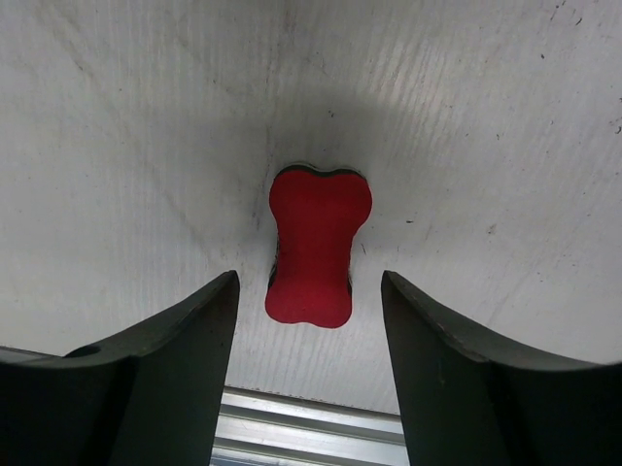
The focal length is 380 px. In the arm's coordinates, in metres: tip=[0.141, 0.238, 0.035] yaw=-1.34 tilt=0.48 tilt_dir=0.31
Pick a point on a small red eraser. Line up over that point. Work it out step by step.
Small red eraser: at (321, 209)
Going straight down, the gripper lands at: (309, 270)
Error right in the picture ≈ 0.004 m
Error up in the picture ≈ 0.028 m
Picture right, in the arm's axes = (cos(yaw), sin(yaw)) = (cos(-1.34), sin(-1.34)) = (0.229, -0.973)
Picture up, in the arm's axes = (-sin(yaw), cos(yaw)) = (0.973, 0.229)
Move = error right × picture right + error up × picture up = 0.004 × (0.229, -0.973) + 0.028 × (0.973, 0.229) = (0.028, 0.003) m
New position = tip + move = (0.141, 0.238) + (0.028, 0.003) = (0.169, 0.241) m
Length of the move = √(0.028² + 0.003²) = 0.028 m
Lined up to begin with (within 0.02 m)? 0.028 ≥ 0.02, so no
